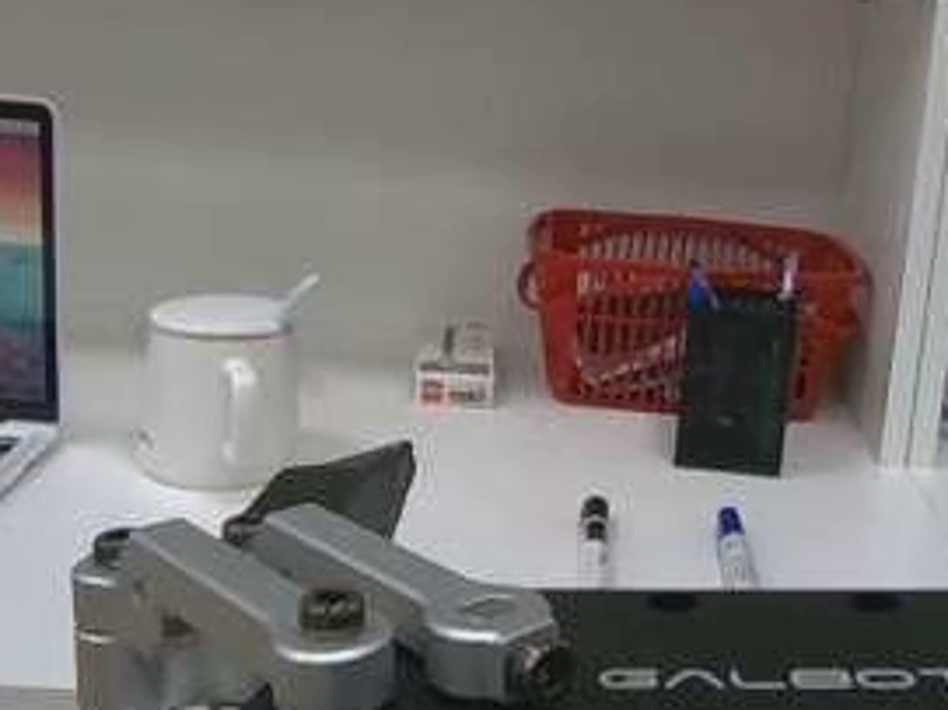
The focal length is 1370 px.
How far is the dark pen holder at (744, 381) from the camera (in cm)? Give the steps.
Actual span ≈ 7.1 cm
Opposite edges: (684, 375), (792, 387)
Span in the image = √((792 - 684)² + (387 - 375)²) = 109 px
Distance from the camera = focal length · actual span / span in the image = 1370 · 7.1 / 109 = 89.2 cm
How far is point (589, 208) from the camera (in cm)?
114.5
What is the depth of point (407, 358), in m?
1.072
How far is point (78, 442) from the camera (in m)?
0.840
